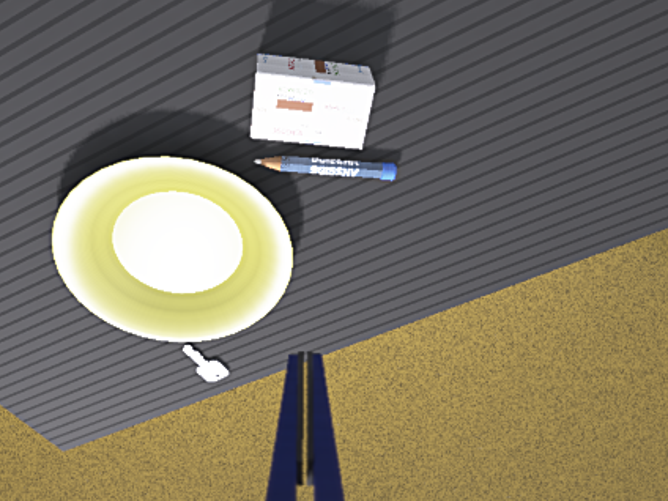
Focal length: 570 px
The distance between the lens and the key at (207,366) is 46 centimeters.
The distance from the fingertips to the pencil at (331,167) is 22 centimeters.
Measured sideways from the fingers, the position of the key at (207,366) is 8 centimeters left.
The left/right displacement of the plate at (172,249) relative to the tool tip is 9 centimeters left.
